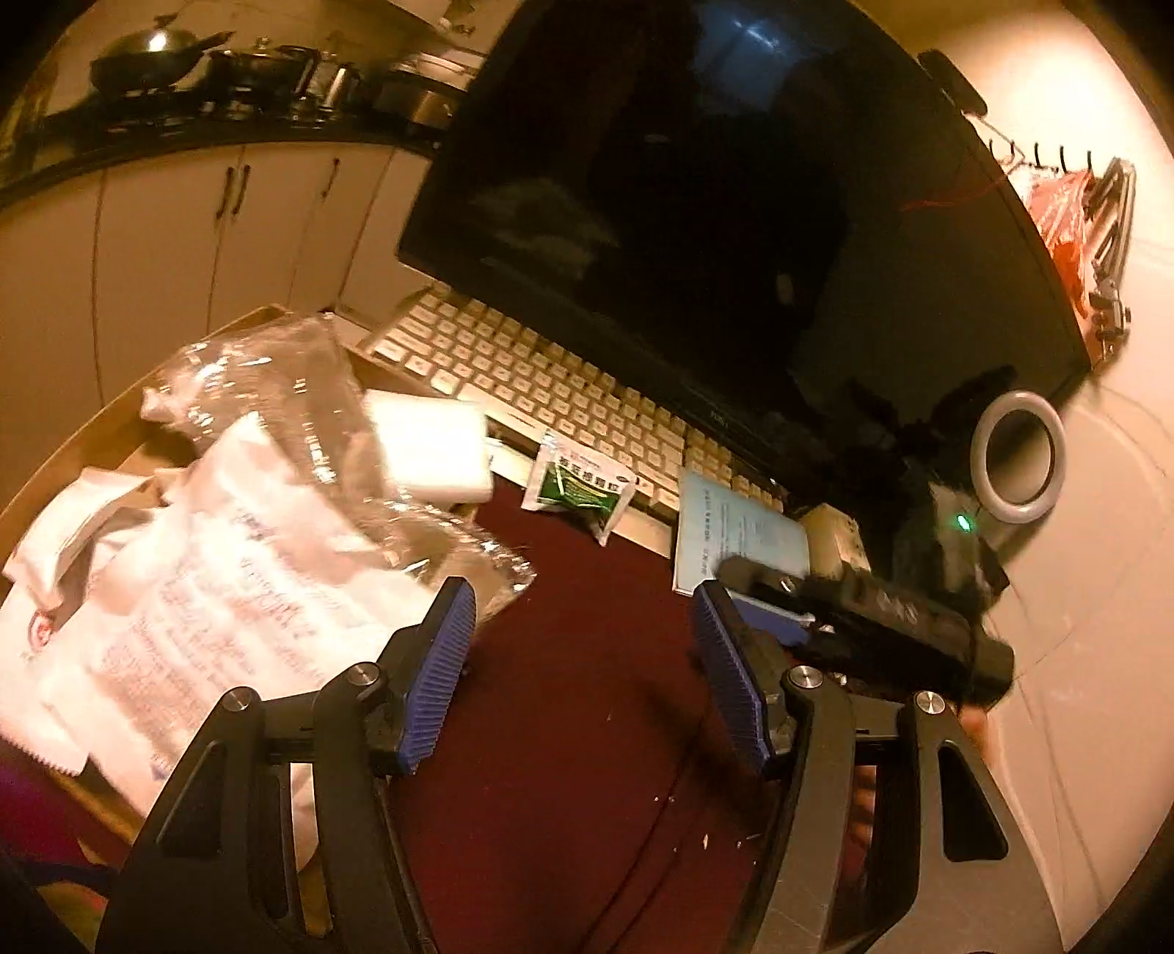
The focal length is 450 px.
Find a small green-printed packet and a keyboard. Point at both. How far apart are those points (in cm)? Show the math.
Small green-printed packet: pixel (577, 478), depth ~ 33.5 cm
Keyboard: pixel (458, 346), depth ~ 35.3 cm
Offset across the image ~ 14.7 cm
Depth offset = 35.3 - 33.5 = 1.8 cm
Straight-line distance = sqrt(offset across the image**2 + depth offset**2) = sqrt(14.7**2 + 1.8**2) = 14.8 cm
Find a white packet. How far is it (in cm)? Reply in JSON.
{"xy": [250, 581], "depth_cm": 12.0}
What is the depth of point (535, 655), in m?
0.241
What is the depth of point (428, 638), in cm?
8.8
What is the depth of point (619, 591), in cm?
31.1
